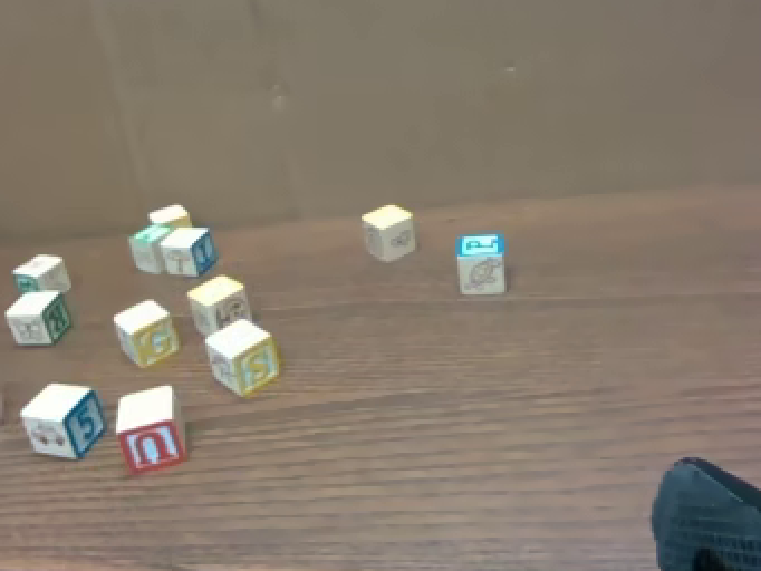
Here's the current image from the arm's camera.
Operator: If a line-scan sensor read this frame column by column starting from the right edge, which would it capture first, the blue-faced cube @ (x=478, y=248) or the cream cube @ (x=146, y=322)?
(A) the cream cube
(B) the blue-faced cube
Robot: B
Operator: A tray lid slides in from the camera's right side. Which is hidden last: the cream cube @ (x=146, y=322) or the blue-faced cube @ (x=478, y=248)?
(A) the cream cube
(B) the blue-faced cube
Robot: A
